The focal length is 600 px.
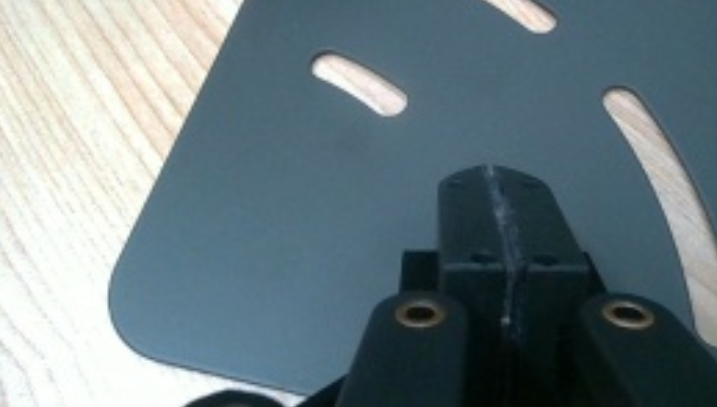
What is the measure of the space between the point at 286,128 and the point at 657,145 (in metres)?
0.078

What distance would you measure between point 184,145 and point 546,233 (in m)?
0.085

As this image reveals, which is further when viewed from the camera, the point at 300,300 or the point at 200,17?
the point at 200,17

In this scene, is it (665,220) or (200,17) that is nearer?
(665,220)

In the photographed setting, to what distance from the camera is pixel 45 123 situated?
144mm

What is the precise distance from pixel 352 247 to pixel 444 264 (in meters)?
0.043

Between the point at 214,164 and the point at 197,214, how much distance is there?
0.038ft

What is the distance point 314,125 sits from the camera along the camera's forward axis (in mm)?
131

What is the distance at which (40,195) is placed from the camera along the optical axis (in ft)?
0.444

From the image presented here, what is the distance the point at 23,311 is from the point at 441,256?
88 mm

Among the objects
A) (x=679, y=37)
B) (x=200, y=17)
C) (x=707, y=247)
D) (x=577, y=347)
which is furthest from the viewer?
(x=200, y=17)

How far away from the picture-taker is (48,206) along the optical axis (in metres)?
0.134

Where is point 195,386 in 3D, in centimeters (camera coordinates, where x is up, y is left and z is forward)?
(-3.2, 2.9, 11.1)

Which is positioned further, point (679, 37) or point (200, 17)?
point (200, 17)

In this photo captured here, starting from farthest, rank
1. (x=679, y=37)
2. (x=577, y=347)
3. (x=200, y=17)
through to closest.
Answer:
1. (x=200, y=17)
2. (x=679, y=37)
3. (x=577, y=347)

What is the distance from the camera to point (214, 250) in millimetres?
121

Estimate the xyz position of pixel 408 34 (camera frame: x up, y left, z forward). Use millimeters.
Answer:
(39, -12, 139)

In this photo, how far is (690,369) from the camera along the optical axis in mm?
57

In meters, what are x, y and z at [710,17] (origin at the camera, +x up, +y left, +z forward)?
(0.043, -0.081, 0.129)

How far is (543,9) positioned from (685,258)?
0.067m

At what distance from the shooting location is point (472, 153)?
12.2 centimetres

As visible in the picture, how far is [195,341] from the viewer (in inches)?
4.47

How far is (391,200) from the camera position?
0.120 m
